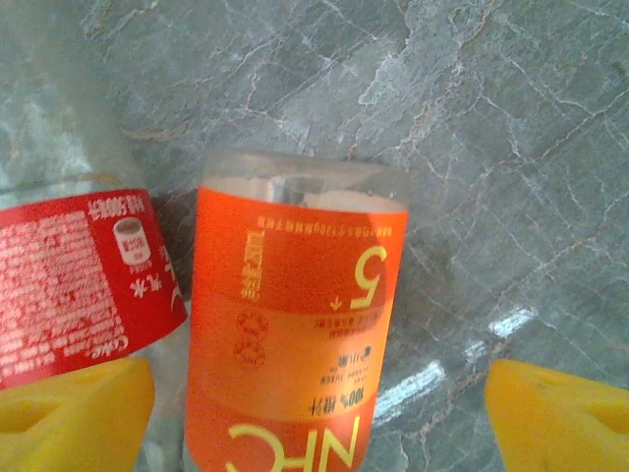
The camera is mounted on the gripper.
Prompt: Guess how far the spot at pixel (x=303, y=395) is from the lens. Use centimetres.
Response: 9 cm

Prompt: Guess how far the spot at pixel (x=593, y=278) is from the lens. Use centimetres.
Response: 14 cm

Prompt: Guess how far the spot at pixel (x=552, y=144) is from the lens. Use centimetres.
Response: 14 cm

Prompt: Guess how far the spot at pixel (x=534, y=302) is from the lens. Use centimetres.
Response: 14 cm

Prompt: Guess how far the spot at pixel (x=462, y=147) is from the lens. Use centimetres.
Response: 14 cm

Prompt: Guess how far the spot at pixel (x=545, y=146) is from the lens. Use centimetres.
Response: 14 cm

